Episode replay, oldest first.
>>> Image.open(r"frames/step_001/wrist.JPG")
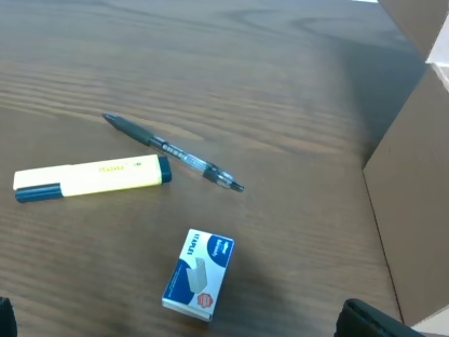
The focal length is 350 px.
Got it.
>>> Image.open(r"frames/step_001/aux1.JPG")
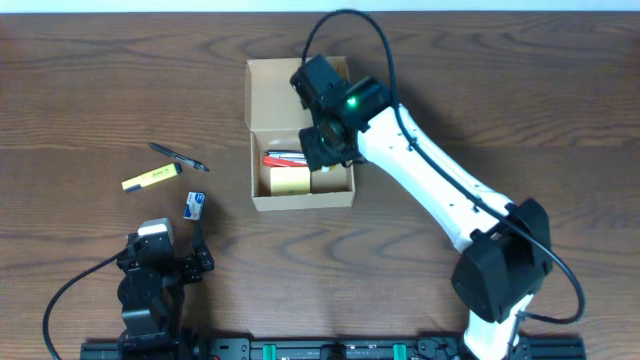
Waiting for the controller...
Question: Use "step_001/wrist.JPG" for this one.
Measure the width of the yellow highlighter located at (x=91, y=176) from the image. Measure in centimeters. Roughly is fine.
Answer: 2cm.

